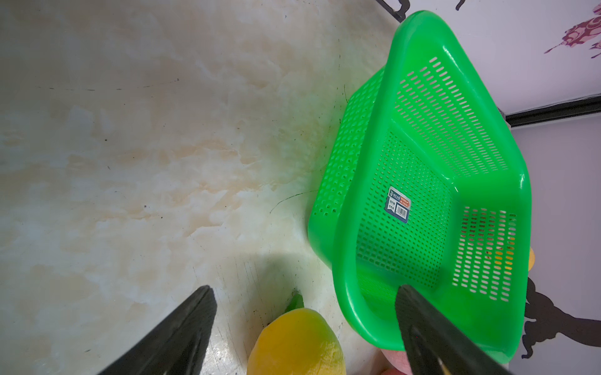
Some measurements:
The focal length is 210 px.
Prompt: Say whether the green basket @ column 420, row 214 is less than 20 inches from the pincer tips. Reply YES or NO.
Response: YES.

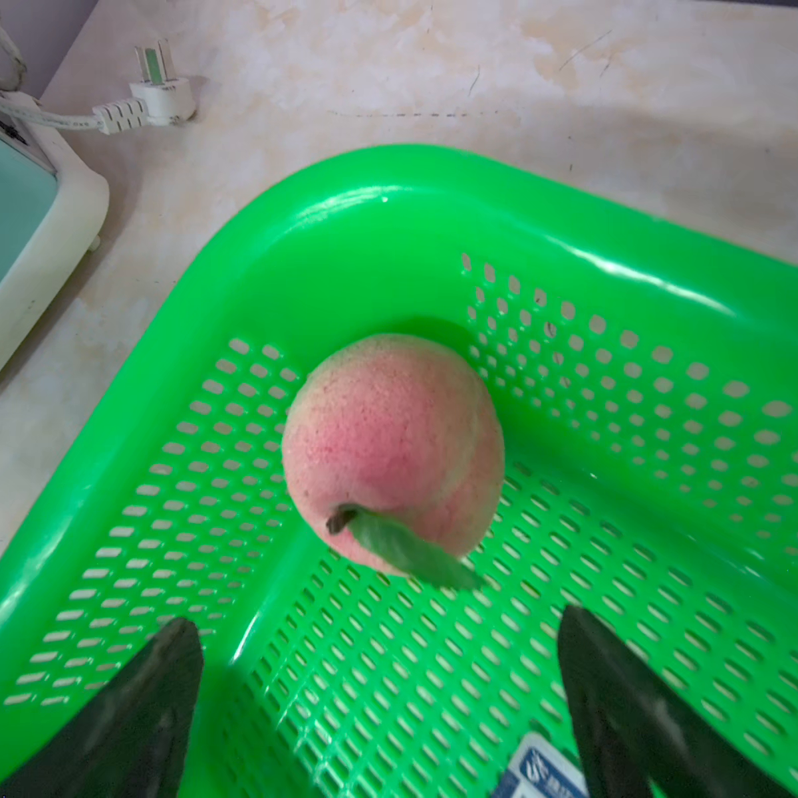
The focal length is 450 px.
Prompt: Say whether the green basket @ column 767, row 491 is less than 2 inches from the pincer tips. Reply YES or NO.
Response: NO.

